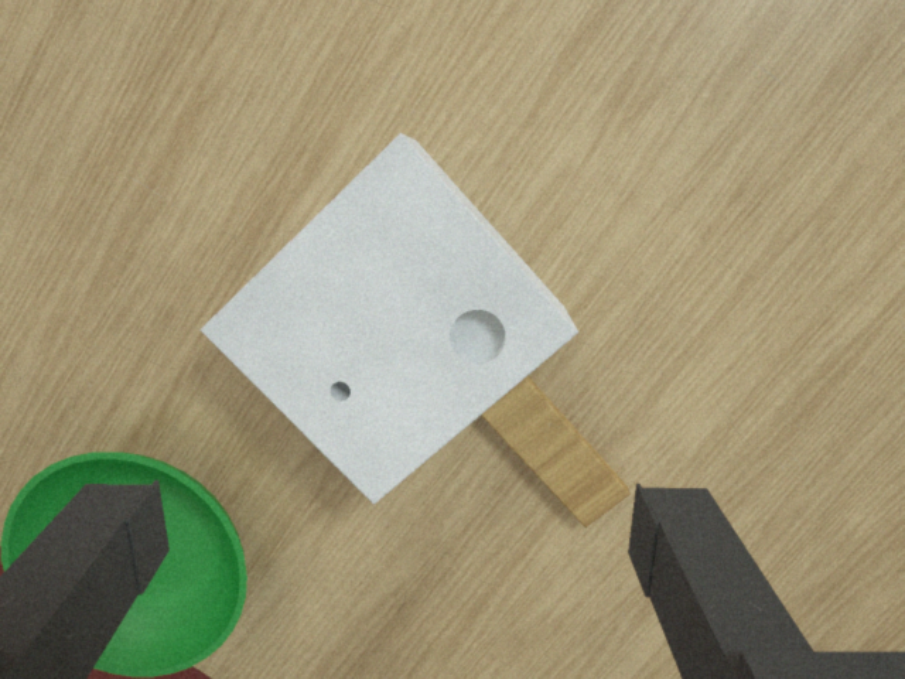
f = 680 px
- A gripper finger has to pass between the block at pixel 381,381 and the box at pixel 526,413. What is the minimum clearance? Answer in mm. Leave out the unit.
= 8
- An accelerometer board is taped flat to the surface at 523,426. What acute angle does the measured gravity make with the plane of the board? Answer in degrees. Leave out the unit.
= 90
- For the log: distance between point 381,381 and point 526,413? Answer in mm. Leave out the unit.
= 67
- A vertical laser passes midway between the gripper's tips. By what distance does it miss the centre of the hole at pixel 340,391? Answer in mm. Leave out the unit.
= 32
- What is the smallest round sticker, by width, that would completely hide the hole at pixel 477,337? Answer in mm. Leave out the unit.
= 19
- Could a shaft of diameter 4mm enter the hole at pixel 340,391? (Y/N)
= Y
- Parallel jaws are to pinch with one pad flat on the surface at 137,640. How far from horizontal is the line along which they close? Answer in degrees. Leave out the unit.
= 36
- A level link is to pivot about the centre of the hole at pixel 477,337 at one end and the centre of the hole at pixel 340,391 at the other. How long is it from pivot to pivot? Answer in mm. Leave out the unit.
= 51
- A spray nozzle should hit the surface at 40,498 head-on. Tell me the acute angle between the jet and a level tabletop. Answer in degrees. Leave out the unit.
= 30
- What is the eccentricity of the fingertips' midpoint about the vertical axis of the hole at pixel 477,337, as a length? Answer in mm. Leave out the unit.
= 26
